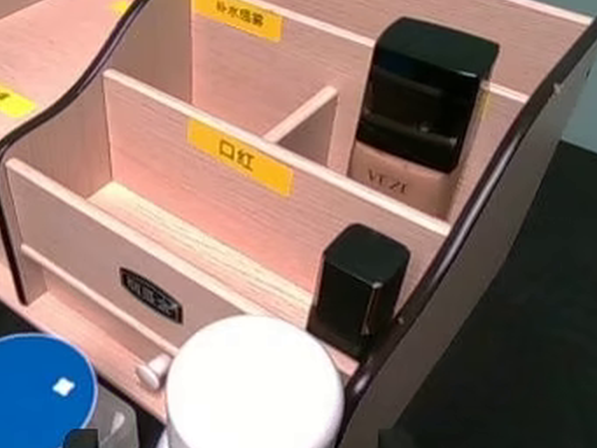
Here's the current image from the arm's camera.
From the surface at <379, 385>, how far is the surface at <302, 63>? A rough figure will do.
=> 150 mm.
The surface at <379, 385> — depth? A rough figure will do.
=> 213 mm.
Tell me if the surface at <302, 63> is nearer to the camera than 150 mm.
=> Nope.
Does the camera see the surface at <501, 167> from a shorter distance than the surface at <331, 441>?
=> Nope.
